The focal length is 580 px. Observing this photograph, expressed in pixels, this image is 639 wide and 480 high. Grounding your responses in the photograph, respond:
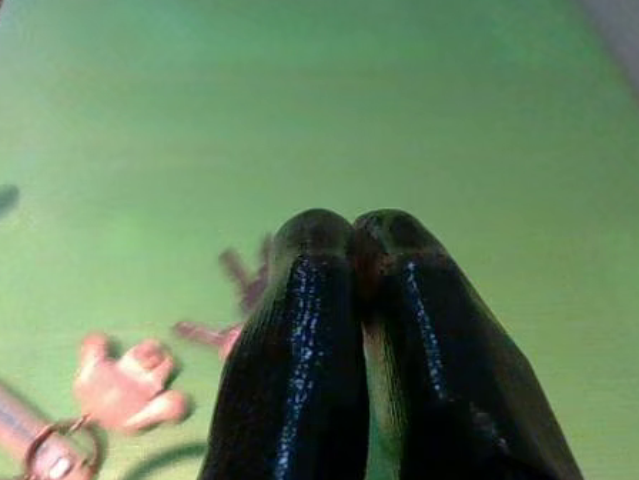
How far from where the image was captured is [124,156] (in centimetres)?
29.3

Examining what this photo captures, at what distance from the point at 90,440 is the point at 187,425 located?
0.117 ft

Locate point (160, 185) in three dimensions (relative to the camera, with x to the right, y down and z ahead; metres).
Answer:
(-0.080, -0.028, 0.286)

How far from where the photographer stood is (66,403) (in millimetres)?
224

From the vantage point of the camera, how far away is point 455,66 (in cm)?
37.2

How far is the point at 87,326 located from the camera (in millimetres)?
242

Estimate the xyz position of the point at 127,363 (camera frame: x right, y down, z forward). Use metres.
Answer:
(-0.077, 0.049, 0.232)

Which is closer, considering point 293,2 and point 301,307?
point 301,307

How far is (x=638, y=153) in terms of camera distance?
34.9cm

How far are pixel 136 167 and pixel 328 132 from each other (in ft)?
0.349

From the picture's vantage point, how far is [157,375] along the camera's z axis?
0.758 feet

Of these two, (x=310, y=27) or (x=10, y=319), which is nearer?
(x=10, y=319)

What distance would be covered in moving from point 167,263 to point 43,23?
7.65 inches

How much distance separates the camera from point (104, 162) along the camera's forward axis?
29.0 centimetres

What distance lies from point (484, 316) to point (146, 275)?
0.211 m

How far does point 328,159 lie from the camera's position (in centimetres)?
31.0

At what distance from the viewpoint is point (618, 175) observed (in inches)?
13.25

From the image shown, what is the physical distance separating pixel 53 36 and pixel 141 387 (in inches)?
9.11

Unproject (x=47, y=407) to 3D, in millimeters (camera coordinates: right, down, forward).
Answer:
(-104, 64, 222)

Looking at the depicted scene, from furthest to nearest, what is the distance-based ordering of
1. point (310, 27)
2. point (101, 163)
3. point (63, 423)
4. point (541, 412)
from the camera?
point (310, 27) → point (101, 163) → point (63, 423) → point (541, 412)

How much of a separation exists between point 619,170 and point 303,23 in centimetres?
21.8

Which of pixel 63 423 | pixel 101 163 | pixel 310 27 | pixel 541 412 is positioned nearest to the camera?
pixel 541 412

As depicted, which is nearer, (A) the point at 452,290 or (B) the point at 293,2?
(A) the point at 452,290
